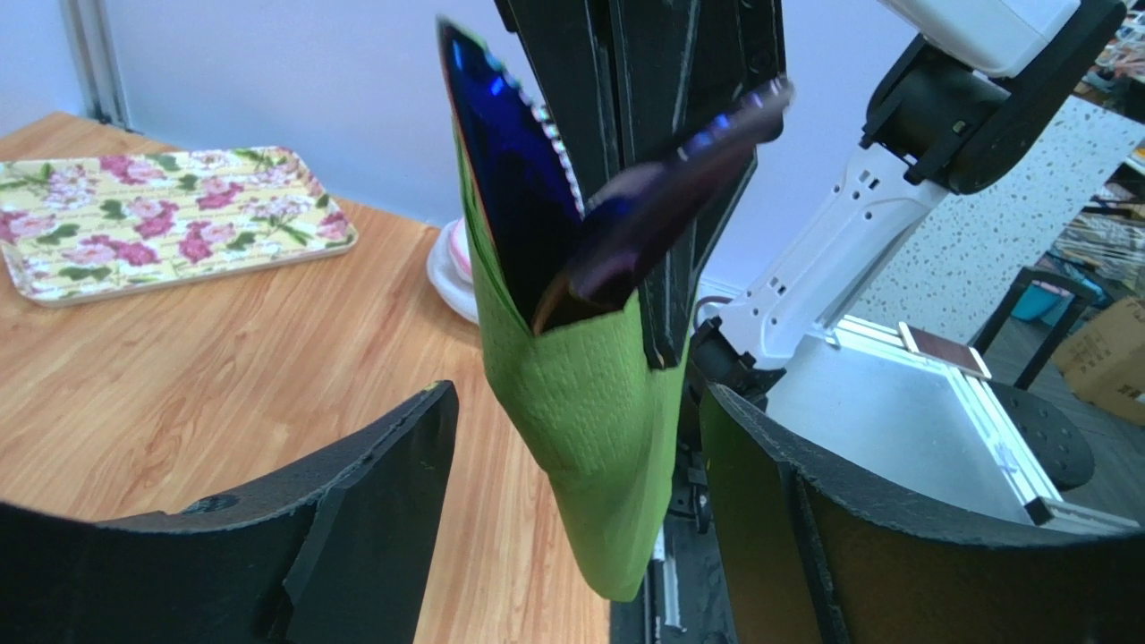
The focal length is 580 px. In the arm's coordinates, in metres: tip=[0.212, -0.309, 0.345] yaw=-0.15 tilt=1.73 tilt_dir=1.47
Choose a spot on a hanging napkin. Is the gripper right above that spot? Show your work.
Hanging napkin: pixel (591, 416)
Where the gripper would land: (577, 401)
Error right in the image ~ -0.003 m
Error up in the image ~ -0.023 m
Image right, in the arm's axes = (cos(yaw), sin(yaw)) = (cos(-0.15), sin(-0.15)) = (0.989, -0.149)
Image up, in the arm's axes = (-sin(yaw), cos(yaw)) = (0.149, 0.989)
Move = error right * image right + error up * image up = -0.003 * (0.989, -0.149) + (-0.023) * (0.149, 0.989) = (-0.006, -0.022) m
Target = tip + move = (0.212, -0.309) + (-0.006, -0.022) = (0.206, -0.331) m
Length of the move = sqrt((-0.006)**2 + (-0.022)**2) = 0.023 m
Lined up (within 0.02 m)? 0.023 >= 0.02, so no
